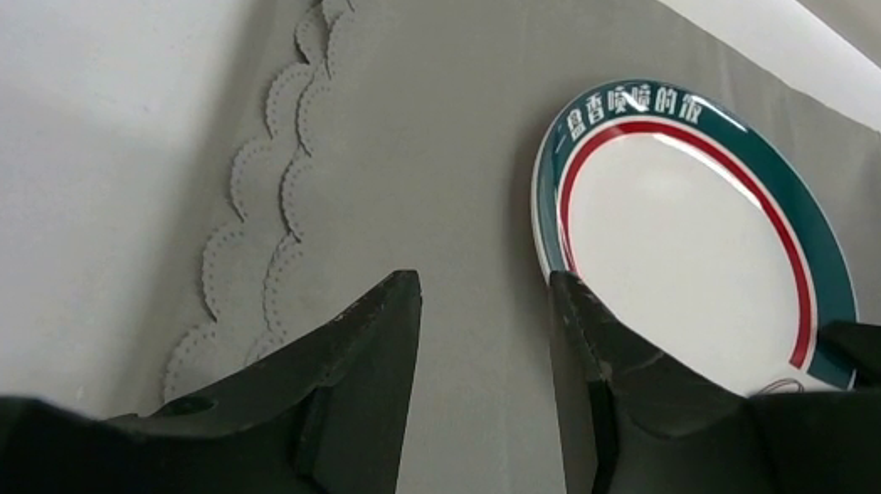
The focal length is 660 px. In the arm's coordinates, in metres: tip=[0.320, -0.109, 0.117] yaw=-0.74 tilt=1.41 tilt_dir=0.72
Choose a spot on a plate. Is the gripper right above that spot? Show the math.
Plate: pixel (676, 212)
Spot straight below the gripper: (335, 380)
Offset right in the image ≈ 0.174 m
Offset up in the image ≈ 0.112 m
Image right, in the arm's axes = (cos(yaw), sin(yaw)) = (cos(-0.74), sin(-0.74)) = (0.738, -0.674)
Image up, in the arm's axes = (-sin(yaw), cos(yaw)) = (0.674, 0.738)
Move = offset right * image right + offset up * image up = 0.174 * (0.738, -0.674) + 0.112 * (0.674, 0.738) = (0.204, -0.035) m
Goal = tip + move = (0.320, -0.109) + (0.204, -0.035) = (0.524, -0.144) m
Length of the move = sqrt(0.204^2 + (-0.035)^2) = 0.207 m
Lined up (within 0.02 m)? 0.207 >= 0.02, so no
